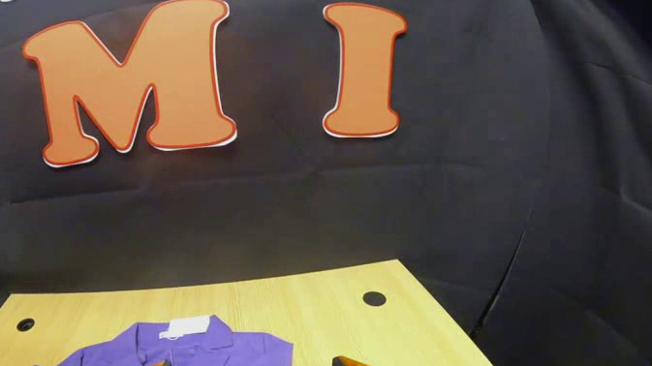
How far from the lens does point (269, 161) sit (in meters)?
0.548

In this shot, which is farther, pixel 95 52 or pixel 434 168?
pixel 434 168

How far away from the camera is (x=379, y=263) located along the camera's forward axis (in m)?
0.809

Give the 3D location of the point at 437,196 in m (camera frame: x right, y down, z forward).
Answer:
(0.269, 0.025, 0.716)

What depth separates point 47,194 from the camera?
0.415 m

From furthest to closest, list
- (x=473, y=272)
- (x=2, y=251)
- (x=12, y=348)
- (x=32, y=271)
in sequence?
(x=473, y=272) → (x=32, y=271) → (x=2, y=251) → (x=12, y=348)

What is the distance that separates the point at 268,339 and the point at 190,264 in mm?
262

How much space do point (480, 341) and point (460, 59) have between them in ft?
3.313

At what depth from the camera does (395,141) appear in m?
0.616

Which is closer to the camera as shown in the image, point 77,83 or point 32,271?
point 77,83

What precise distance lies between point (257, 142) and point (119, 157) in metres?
0.241

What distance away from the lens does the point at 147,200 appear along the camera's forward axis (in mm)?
501

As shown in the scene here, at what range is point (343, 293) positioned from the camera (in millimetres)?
667

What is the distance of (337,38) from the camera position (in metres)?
0.485

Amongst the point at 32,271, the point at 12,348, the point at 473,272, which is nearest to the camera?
the point at 12,348

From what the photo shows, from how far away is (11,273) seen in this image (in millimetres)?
428

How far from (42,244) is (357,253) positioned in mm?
741

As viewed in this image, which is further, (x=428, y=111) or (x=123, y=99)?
(x=428, y=111)

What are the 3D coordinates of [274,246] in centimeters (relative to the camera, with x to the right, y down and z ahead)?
(-10.9, 15.5, 65.2)

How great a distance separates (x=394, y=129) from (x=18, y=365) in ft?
3.025

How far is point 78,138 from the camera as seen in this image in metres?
0.400

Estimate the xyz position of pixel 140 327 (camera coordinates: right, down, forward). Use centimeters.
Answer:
(-34.7, 31.3, 45.9)

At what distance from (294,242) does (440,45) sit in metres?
0.576
